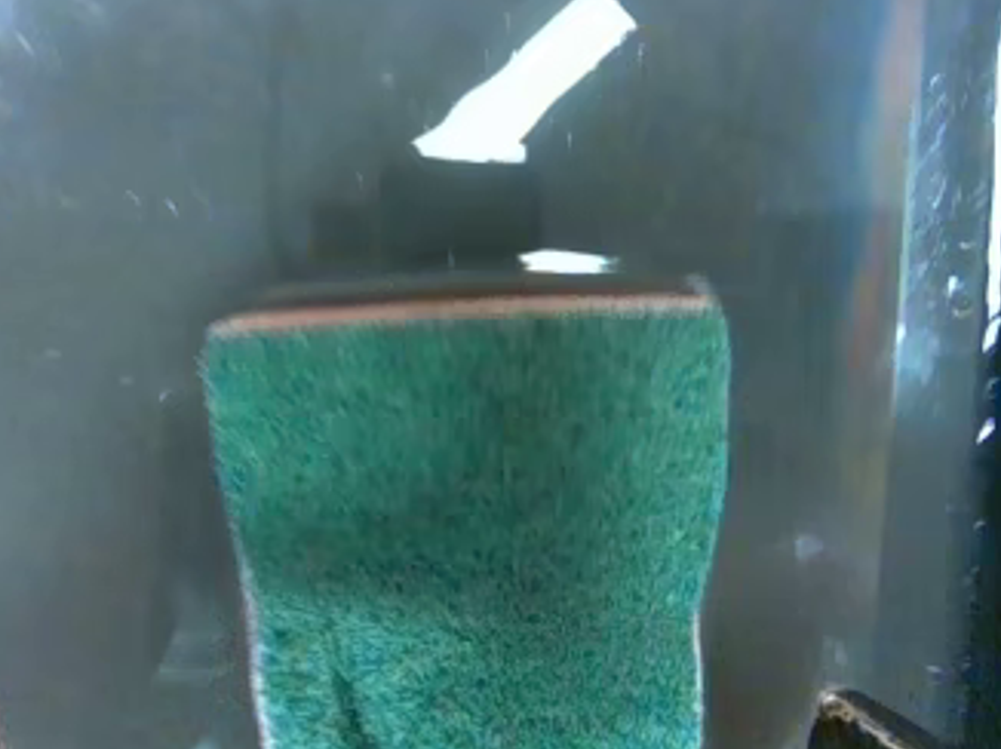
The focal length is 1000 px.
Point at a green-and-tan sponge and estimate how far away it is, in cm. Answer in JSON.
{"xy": [471, 443], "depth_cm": 10.4}
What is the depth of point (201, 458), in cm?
13.5
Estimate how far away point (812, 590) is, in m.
0.135
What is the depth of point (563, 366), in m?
0.103
